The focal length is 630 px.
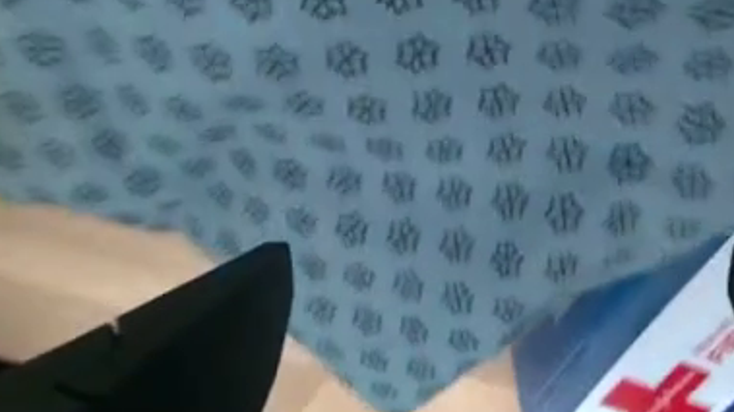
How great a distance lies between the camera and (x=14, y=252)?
25.2cm

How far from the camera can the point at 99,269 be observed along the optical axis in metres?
0.26

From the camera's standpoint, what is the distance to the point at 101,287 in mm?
260

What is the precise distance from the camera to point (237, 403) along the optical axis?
0.298 ft

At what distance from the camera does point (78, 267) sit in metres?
0.26

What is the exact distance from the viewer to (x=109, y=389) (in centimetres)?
6.5

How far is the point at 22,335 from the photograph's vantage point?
27.4 cm

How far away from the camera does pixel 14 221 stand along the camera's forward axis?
245 millimetres

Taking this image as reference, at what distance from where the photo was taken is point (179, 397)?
0.252 feet

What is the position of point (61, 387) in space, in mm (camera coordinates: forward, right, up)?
(65, -28, -17)
